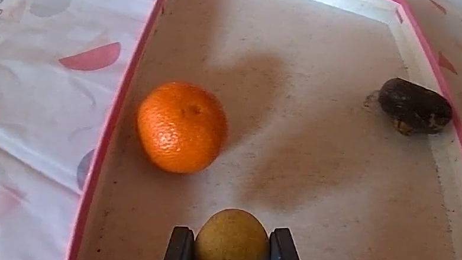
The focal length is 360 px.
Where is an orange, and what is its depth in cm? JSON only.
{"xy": [180, 121], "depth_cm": 13.9}
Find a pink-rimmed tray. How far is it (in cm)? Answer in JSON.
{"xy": [296, 44], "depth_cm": 23.7}
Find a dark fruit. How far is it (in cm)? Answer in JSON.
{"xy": [417, 111], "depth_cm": 18.4}
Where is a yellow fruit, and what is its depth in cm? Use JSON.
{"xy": [230, 252], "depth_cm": 10.2}
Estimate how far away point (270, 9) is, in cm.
25.6
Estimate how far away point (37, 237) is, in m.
0.13
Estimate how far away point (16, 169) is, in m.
0.15
